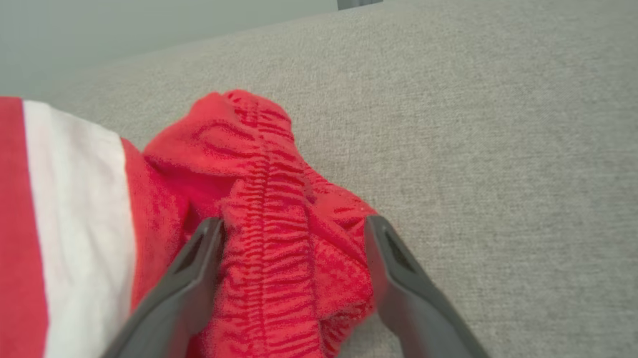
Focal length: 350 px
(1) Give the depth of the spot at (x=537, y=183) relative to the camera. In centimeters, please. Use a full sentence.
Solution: The depth at the spot at (x=537, y=183) is 14.6 cm.
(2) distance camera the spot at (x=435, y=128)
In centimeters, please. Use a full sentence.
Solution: In camera coordinates, the spot at (x=435, y=128) has a depth of 17.6 cm.
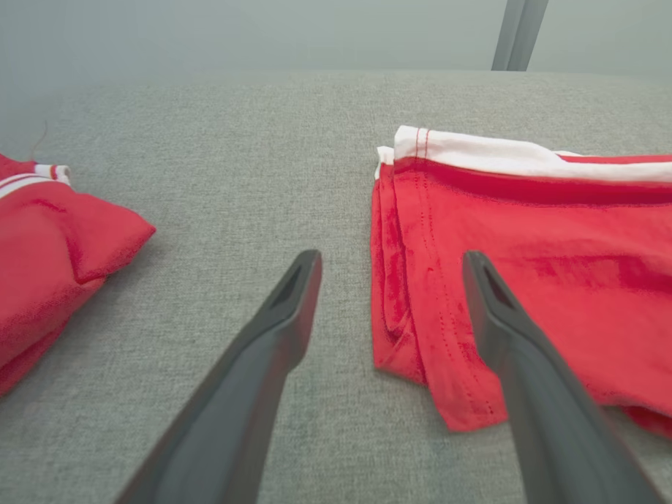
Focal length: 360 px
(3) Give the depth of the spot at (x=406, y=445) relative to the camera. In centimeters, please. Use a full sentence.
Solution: The depth at the spot at (x=406, y=445) is 12.6 cm.
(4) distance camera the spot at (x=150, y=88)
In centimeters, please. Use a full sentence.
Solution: In camera coordinates, the spot at (x=150, y=88) has a depth of 32.6 cm.
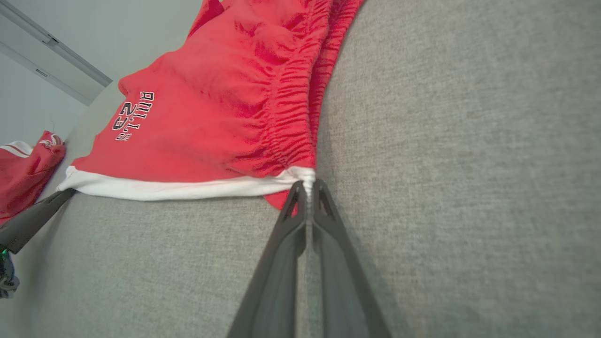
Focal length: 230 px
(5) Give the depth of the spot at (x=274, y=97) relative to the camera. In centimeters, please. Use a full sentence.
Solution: The depth at the spot at (x=274, y=97) is 13.4 cm.
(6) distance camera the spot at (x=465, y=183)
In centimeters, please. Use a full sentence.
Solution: In camera coordinates, the spot at (x=465, y=183) has a depth of 8.4 cm.
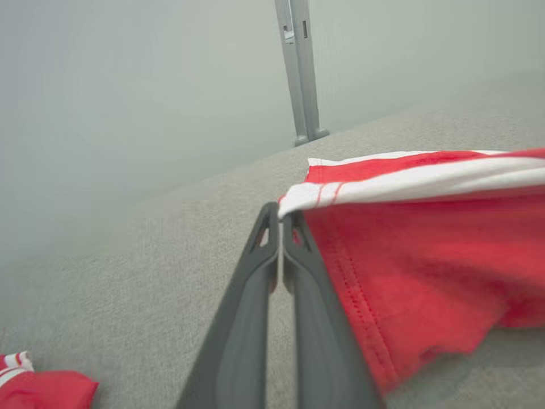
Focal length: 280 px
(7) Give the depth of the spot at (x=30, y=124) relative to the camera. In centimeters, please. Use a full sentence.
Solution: The depth at the spot at (x=30, y=124) is 51.4 cm.
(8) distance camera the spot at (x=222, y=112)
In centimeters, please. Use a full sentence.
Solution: In camera coordinates, the spot at (x=222, y=112) has a depth of 63.2 cm.
